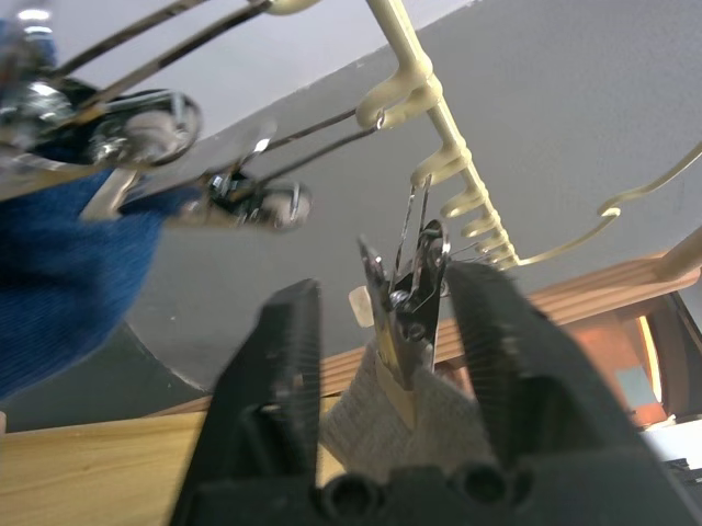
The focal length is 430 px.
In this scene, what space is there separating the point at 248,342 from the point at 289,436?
0.80 inches

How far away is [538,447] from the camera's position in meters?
0.066

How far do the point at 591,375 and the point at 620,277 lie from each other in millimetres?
427

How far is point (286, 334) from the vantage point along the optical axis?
0.080 m

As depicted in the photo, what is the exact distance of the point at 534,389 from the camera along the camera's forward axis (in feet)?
0.214

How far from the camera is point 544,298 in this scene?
17.69 inches

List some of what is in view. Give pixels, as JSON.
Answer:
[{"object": "clip", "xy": [408, 288]}]

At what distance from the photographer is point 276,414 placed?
0.066 meters

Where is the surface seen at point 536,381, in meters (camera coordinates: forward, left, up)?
(0.065, -0.028, -0.018)

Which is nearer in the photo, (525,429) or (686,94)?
(525,429)

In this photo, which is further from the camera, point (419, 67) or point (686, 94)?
point (686, 94)

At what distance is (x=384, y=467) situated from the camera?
126 millimetres

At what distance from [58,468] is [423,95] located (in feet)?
0.888

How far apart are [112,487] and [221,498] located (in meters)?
0.276

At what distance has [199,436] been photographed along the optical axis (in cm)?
6.5

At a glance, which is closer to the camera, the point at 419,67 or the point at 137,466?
the point at 419,67

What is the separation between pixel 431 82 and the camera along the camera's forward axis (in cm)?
14.6

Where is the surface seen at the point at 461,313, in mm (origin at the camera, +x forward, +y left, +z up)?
(93, -24, -11)
